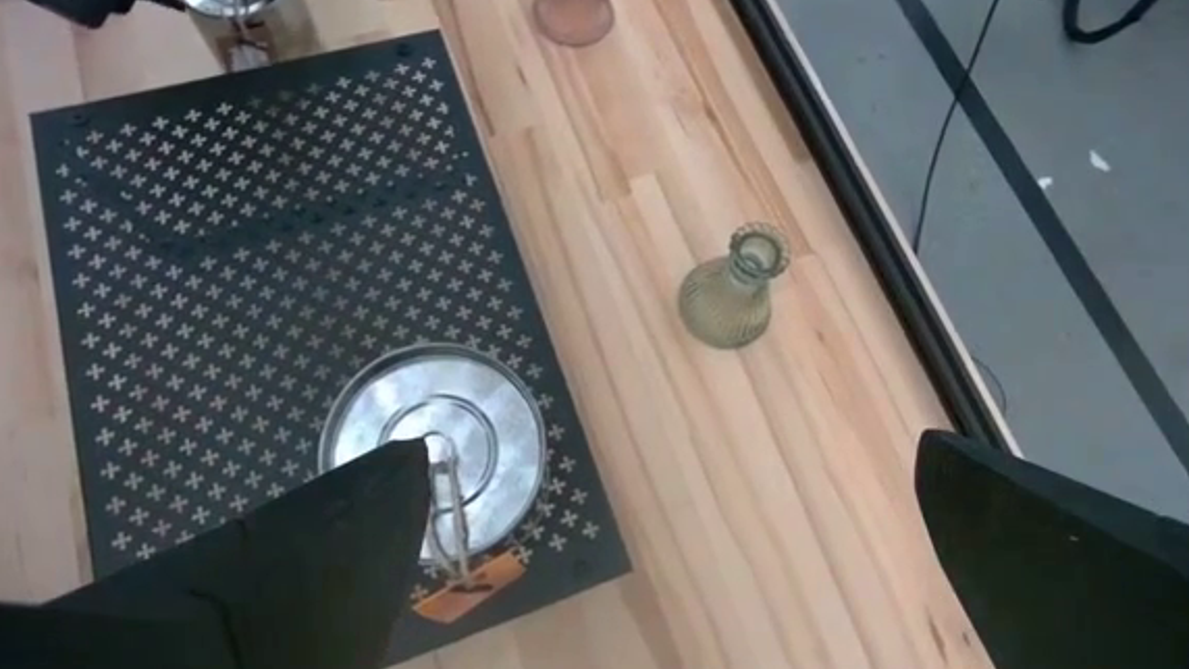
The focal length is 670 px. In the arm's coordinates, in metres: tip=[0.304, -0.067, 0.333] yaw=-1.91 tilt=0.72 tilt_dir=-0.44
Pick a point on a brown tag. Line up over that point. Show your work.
Brown tag: at (458, 599)
Going straight down, the gripper lands at: (600, 545)
Gap right in the image ≈ -0.052 m
Gap up in the image ≈ -0.023 m
Image right, in the arm's axes = (cos(yaw), sin(yaw)) = (cos(-1.91), sin(-1.91)) = (-0.333, -0.943)
Image up, in the arm's axes = (-sin(yaw), cos(yaw)) = (0.943, -0.333)
Move = gap right × image right + gap up × image up = -0.052 × (-0.333, -0.943) + (-0.023) × (0.943, -0.333) = (-0.004, 0.057) m
Goal = tip + move = (0.304, -0.067) + (-0.004, 0.057) = (0.300, -0.010) m
Distance to move = √((-0.004)² + 0.057²) = 0.057 m
Lined up already (within 0.02 m)? 0.057 ≥ 0.02, so no
